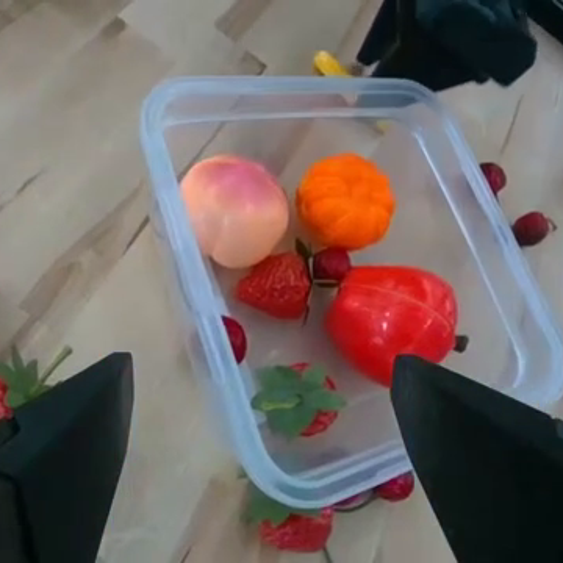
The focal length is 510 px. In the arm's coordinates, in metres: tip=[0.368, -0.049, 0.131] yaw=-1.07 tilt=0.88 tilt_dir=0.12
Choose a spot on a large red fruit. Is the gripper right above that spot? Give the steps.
Large red fruit: at (393, 310)
Going straight down, the gripper lands at: (123, 450)
Error right in the image ≈ 0.106 m
Error up in the image ≈ 0.060 m
Image right, in the arm's axes = (cos(yaw), sin(yaw)) = (cos(-1.07), sin(-1.07)) = (0.480, -0.877)
Image up, in the arm's axes = (-sin(yaw), cos(yaw)) = (0.877, 0.480)
Move = error right * image right + error up * image up = 0.106 * (0.480, -0.877) + 0.060 * (0.877, 0.480) = (0.103, -0.064) m
New position = tip + move = (0.368, -0.049) + (0.103, -0.064) = (0.471, -0.113) m
Distance to move = sqrt(0.103^2 + (-0.064)^2) = 0.121 m
Lined up (within 0.02 m)? 0.121 >= 0.02, so no
